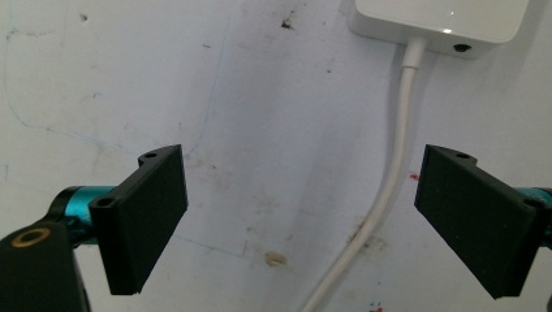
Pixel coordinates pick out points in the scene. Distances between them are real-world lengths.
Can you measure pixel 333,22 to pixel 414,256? 0.166 m.
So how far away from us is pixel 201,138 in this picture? 0.206 m.
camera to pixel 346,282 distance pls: 0.199 m.
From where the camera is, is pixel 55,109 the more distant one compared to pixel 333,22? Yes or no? Yes.
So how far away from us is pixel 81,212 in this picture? 0.075 m.
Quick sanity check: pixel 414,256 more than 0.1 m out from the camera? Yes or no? Yes.
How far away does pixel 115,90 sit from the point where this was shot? 0.213 m.
